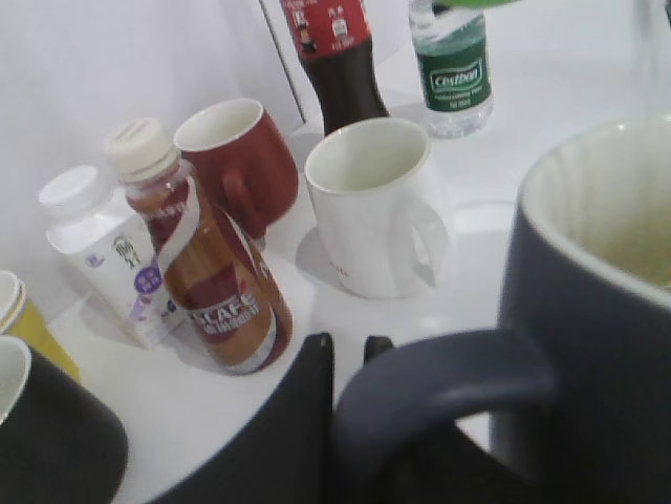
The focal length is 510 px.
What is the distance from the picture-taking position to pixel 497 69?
0.536 m

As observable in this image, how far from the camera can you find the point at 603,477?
0.225 feet

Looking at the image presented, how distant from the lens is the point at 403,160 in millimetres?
339

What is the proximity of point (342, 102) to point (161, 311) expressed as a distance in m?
0.214

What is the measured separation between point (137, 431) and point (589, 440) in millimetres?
306

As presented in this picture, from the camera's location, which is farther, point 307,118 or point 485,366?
point 307,118

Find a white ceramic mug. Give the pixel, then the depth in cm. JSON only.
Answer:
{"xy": [372, 205], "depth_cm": 29.3}

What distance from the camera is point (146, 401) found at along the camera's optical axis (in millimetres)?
331

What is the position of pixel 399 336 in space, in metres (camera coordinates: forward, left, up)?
(0.314, -0.039, -0.062)

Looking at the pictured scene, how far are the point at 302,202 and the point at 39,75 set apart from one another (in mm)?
217

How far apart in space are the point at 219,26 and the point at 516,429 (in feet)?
1.531

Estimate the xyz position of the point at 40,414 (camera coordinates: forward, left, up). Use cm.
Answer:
(25.0, 14.2, -8.6)

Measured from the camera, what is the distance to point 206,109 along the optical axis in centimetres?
44.4

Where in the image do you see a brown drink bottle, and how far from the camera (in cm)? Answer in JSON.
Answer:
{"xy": [200, 273], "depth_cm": 27.6}

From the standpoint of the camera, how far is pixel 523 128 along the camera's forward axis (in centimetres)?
44.6

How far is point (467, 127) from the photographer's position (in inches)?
18.08

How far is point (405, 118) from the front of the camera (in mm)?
523

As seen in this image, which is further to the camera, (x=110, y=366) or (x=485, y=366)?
(x=110, y=366)

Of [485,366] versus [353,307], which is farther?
[353,307]

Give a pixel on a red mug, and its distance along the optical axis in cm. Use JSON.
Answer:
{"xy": [236, 158], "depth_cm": 39.8}
